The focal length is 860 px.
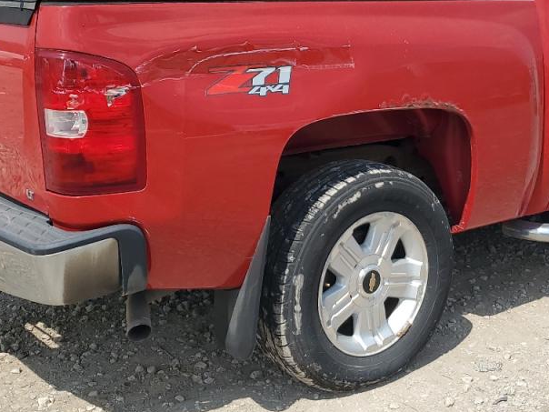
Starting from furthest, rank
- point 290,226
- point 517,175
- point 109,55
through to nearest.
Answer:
point 517,175 → point 290,226 → point 109,55

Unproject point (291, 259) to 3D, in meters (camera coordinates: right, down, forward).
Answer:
(0.06, 0.18, 2.98)

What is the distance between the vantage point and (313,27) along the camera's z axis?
289 cm

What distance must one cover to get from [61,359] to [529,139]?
2.13 m

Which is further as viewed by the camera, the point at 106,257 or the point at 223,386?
the point at 223,386

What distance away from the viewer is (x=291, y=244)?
2.99m

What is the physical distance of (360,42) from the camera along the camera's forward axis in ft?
9.77

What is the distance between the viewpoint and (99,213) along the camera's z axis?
2.68 m

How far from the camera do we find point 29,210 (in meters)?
2.86

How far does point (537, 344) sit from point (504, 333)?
0.55 feet

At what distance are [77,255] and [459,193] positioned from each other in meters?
1.63

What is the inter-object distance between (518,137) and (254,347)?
137 cm

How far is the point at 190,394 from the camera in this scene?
3.40 metres

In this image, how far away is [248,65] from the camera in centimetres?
276

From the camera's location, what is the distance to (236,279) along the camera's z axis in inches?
118

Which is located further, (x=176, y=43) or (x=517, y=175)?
(x=517, y=175)

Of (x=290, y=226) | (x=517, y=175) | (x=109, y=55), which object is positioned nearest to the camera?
(x=109, y=55)

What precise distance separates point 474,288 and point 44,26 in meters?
2.55

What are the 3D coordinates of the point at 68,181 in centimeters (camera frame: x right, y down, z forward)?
(-61, -8, 264)

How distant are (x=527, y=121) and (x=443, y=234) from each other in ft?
1.99

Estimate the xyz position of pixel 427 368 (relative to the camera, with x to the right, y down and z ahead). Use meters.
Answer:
(0.62, 0.65, 3.50)

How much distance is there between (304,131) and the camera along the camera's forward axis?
10.3ft

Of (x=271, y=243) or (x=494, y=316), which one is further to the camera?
(x=494, y=316)
